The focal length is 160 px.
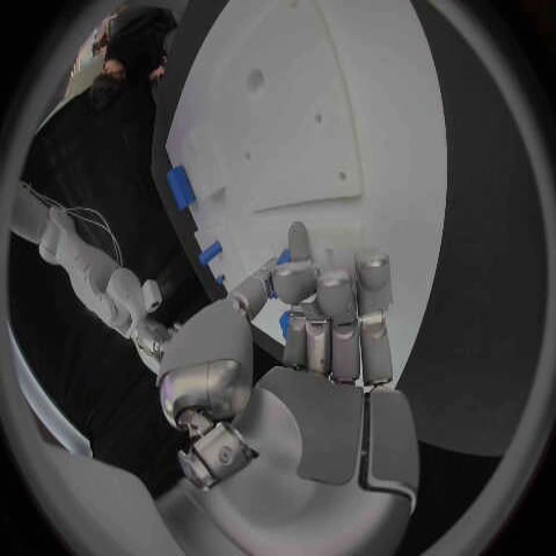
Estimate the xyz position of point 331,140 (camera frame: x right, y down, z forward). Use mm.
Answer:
(31, -65, 77)

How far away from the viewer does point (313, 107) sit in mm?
72

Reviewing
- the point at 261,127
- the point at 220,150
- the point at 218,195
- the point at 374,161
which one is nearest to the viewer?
the point at 374,161

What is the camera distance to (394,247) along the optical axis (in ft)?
0.29

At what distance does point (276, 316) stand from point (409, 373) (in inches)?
8.12

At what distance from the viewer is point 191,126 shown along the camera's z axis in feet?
0.52

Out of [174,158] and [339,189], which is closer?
[339,189]

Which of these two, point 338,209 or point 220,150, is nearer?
point 338,209

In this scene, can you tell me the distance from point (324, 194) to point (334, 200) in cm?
1.1

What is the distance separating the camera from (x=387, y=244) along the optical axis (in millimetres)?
92

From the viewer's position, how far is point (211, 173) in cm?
17.4

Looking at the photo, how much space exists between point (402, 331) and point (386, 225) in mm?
83

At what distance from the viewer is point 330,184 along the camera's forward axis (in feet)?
0.30

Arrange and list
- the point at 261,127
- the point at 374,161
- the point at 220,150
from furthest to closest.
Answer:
the point at 220,150, the point at 261,127, the point at 374,161

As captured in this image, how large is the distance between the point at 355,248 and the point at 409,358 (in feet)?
0.40

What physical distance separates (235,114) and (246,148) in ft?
0.10

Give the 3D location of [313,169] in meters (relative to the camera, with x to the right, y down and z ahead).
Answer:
(0.022, -0.057, 0.093)

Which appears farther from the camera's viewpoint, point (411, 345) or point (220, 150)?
point (220, 150)

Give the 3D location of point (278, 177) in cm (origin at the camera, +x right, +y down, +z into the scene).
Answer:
(-0.1, -6.2, 11.3)

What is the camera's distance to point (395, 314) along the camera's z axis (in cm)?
11.1

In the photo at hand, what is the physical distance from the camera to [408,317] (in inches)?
4.08

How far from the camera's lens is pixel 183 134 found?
17.7cm

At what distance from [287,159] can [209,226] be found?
0.667 ft
